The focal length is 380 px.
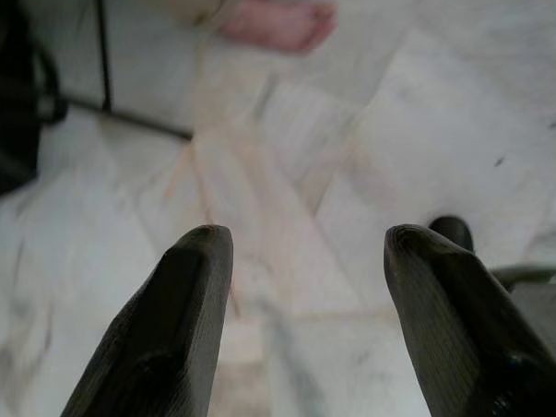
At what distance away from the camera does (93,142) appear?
859 mm

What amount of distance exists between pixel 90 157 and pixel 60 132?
110 mm

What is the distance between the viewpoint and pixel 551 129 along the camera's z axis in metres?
0.564

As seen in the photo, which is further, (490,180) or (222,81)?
(222,81)

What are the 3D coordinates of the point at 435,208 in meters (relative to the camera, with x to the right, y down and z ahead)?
(0.256, -0.001, 0.604)

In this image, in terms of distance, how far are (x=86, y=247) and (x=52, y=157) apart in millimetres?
238

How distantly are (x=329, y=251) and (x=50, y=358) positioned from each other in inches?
26.67

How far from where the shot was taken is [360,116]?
656 millimetres

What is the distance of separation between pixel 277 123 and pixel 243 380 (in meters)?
0.475

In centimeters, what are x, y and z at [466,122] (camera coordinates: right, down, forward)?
(30.5, -14.0, 60.3)

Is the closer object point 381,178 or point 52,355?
point 381,178

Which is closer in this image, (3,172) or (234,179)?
(234,179)

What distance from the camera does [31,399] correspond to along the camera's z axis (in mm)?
838

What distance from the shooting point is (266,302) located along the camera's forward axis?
26.39 inches

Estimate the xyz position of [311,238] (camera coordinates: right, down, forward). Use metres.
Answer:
(0.058, 0.053, 0.659)

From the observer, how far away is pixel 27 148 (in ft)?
2.833

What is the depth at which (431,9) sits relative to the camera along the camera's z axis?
0.641 metres

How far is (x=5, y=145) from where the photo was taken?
2.677 feet

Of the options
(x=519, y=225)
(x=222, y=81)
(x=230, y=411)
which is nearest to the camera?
(x=519, y=225)

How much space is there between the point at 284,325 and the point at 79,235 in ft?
1.682

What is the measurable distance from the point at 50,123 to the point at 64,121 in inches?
1.24

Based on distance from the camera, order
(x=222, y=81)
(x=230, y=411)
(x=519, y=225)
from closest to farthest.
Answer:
(x=519, y=225)
(x=230, y=411)
(x=222, y=81)

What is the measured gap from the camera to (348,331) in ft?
2.046
